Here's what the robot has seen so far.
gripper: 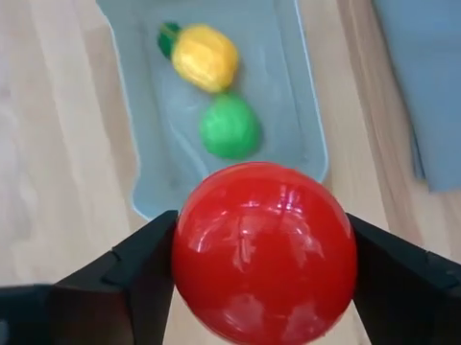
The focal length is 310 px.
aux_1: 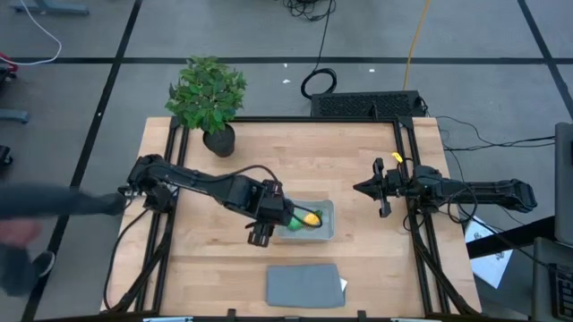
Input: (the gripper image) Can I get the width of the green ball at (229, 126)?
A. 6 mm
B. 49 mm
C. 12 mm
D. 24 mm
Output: B. 49 mm
